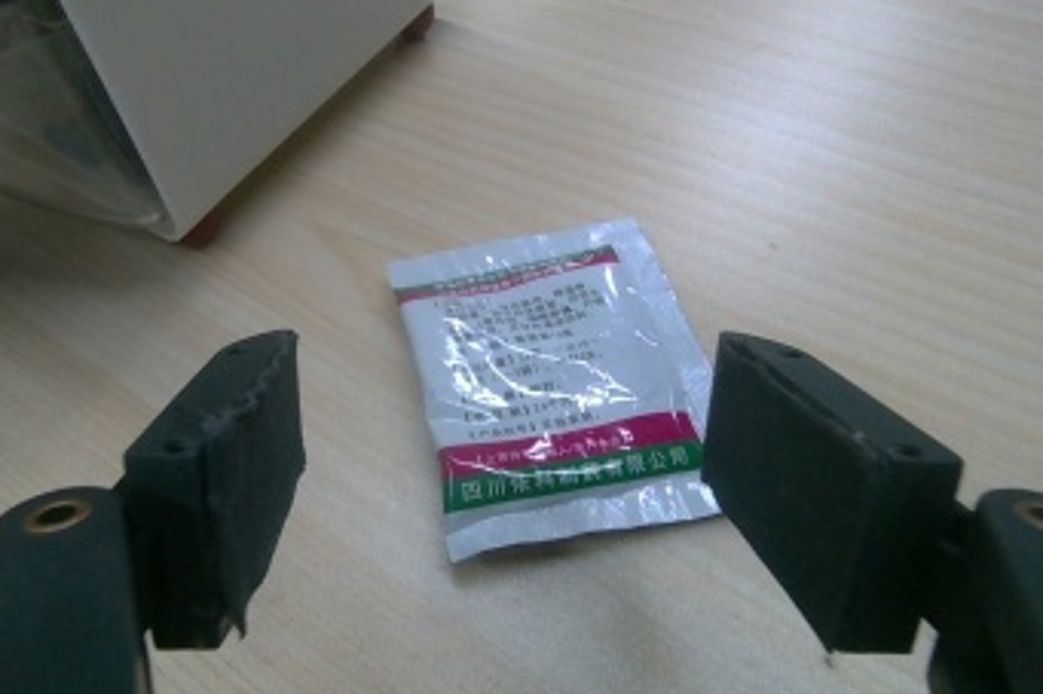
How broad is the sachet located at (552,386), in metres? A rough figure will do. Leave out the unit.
0.07
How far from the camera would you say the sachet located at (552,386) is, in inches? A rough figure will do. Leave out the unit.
6
